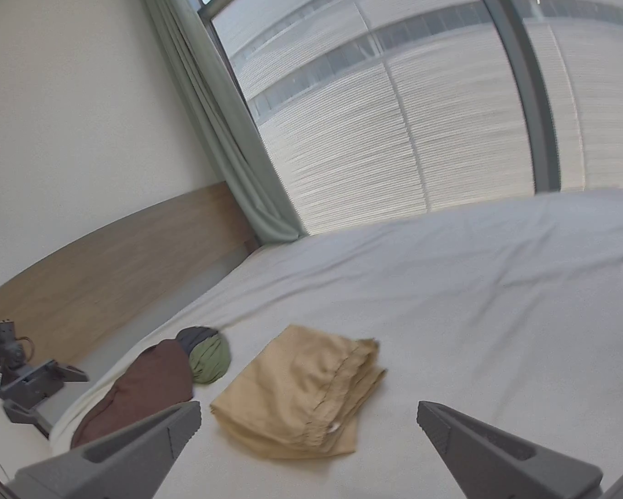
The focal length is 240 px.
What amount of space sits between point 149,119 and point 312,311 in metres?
1.35

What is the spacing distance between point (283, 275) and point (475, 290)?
0.64 meters

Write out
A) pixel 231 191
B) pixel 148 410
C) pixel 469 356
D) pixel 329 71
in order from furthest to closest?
pixel 231 191, pixel 329 71, pixel 148 410, pixel 469 356

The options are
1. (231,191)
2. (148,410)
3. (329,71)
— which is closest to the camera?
(148,410)

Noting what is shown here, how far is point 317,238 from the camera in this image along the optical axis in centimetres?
122.5

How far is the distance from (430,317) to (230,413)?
0.39m

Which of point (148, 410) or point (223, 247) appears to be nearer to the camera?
point (148, 410)

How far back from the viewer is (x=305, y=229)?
1.40m

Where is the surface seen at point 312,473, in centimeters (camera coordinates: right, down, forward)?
(0.3, 27.0, 21.2)

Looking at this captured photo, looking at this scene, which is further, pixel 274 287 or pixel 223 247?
pixel 223 247

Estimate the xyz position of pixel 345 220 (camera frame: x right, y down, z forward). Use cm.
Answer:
(19.1, -16.6, 134.8)

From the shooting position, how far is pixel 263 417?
0.912 feet

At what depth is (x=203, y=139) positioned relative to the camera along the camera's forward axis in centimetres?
132.3

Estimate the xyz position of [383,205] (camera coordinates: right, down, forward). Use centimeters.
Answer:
(38.2, -23.9, 124.2)

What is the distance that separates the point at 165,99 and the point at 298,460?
1.74 m

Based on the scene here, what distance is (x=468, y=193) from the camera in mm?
1054

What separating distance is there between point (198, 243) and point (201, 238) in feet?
0.11

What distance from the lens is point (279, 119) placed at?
1.27 m

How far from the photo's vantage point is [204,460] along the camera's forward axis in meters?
0.26

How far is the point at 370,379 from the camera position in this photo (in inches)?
11.52

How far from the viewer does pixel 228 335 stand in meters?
0.61

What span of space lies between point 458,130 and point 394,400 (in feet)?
3.91

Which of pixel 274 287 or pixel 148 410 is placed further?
pixel 274 287
